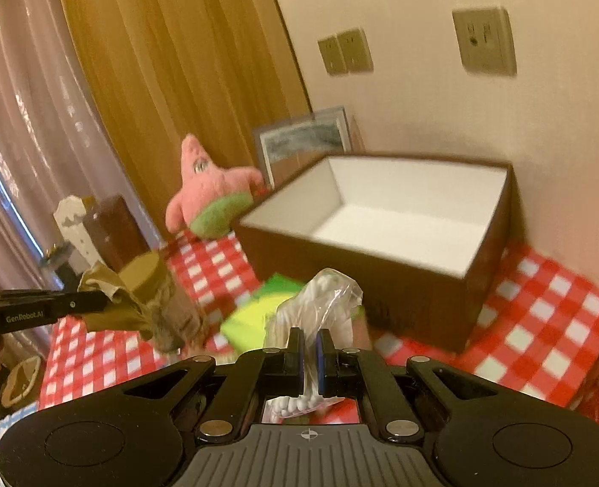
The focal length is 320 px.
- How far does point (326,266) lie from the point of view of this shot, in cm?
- 35.4 cm
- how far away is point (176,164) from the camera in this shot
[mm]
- 726 mm
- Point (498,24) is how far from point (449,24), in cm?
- 8.2 cm
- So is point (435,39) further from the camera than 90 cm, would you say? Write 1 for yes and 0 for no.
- 0
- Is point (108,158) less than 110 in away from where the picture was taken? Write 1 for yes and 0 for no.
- 1
